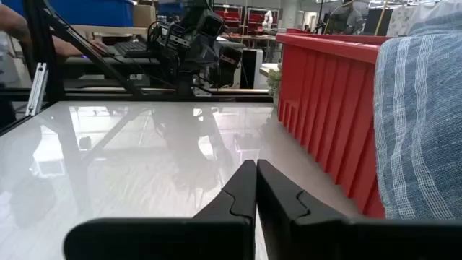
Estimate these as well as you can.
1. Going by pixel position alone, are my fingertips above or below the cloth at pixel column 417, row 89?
below
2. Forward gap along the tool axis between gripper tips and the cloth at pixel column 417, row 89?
0.072 meters
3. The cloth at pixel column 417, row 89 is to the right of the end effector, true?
yes
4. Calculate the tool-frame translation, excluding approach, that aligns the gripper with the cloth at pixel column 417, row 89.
0.124 meters to the right, 0.024 meters up
